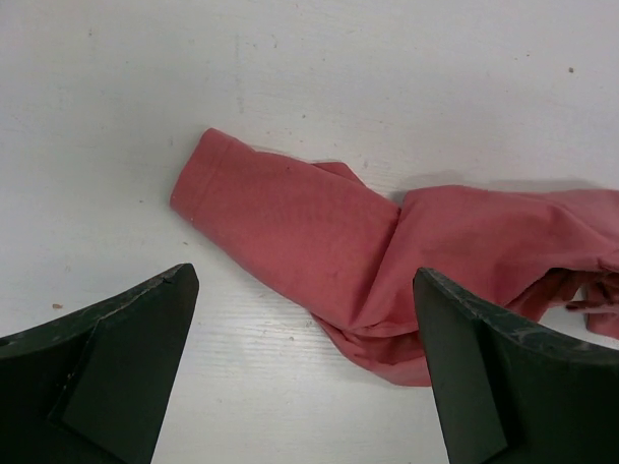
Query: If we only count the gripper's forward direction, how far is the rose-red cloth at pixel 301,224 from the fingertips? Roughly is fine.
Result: 12 centimeters.
